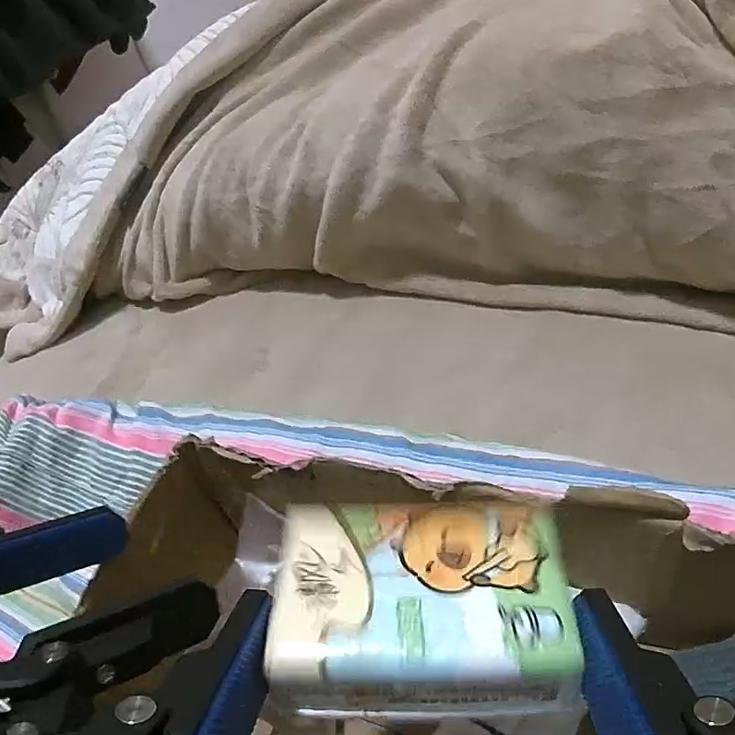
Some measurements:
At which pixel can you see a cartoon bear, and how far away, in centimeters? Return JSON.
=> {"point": [448, 552], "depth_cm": 11.6}
